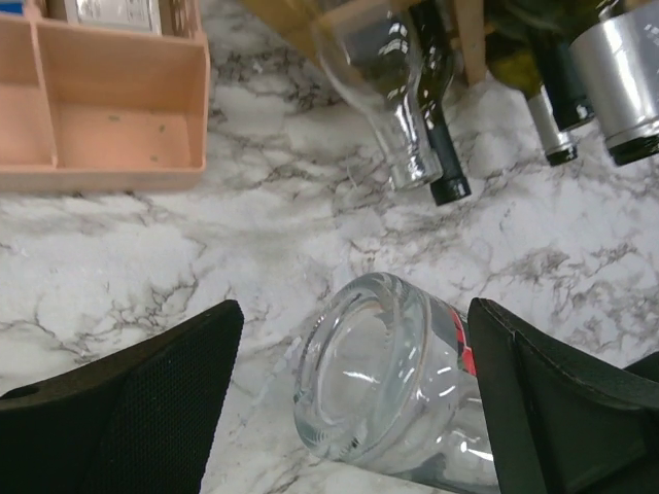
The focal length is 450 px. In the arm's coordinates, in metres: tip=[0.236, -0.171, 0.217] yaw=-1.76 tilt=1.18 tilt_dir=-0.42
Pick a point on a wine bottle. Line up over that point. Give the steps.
Wine bottle: pixel (449, 189)
Where the gripper would land: (227, 340)
Offset right in the image ≈ 0.136 m
Offset up in the image ≈ 0.110 m
Image right, in the arm's axes = (cos(yaw), sin(yaw)) = (cos(-1.76), sin(-1.76)) = (-0.188, -0.982)
Image up, in the arm's axes = (-sin(yaw), cos(yaw)) = (0.982, -0.188)
Move = offset right · image right + offset up · image up = 0.136 · (-0.188, -0.982) + 0.110 · (0.982, -0.188) = (0.082, -0.154) m
New position = tip + move = (0.236, -0.171) + (0.082, -0.154) = (0.318, -0.325) m
Length of the move = √(0.082² + (-0.154)²) = 0.174 m
Lined up before moving (within 0.02 m)? 0.174 ≥ 0.02, so no
